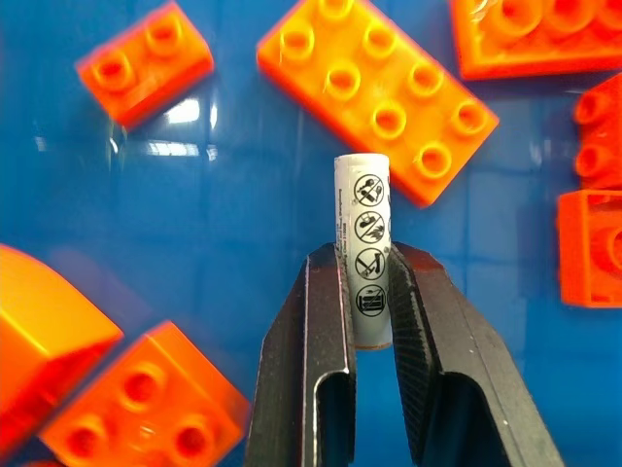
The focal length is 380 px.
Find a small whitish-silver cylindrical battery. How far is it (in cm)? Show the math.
Pixel: (362, 174)
Edges: (361, 154), (365, 347)
Span in the image = √((365 − 361)² + (347 − 154)²) = 193 px
Physical span ≈ 4.7 cm
Depth = focal length × physical span ÷ span in the image = 380 × 4.7 ÷ 193 = 9.3 cm
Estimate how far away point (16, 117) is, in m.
0.11
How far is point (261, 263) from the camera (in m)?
0.11
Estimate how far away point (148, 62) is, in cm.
10.4
